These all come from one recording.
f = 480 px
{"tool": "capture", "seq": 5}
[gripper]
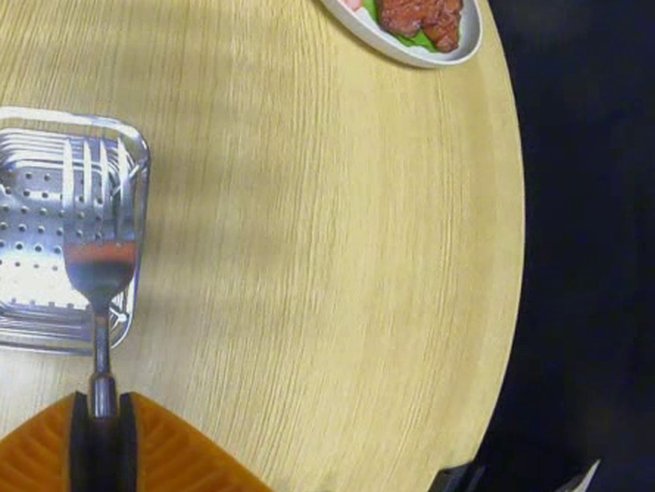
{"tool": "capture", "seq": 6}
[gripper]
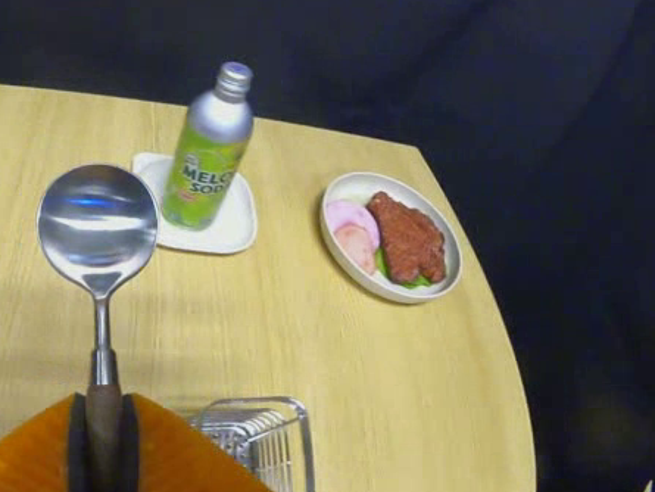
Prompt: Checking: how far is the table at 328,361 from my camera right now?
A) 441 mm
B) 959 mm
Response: A

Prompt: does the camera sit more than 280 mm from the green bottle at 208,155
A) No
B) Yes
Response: B

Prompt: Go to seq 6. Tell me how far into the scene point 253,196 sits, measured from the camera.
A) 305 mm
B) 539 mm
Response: B

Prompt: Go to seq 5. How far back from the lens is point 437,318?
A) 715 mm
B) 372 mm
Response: B

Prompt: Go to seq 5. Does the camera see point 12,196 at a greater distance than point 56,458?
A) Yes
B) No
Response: A

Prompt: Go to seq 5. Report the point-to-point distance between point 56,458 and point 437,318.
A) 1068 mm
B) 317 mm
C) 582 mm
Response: B

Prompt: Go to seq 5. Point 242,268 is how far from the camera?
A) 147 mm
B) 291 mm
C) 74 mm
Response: B

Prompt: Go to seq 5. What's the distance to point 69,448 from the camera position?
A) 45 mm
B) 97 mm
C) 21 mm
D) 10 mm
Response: B

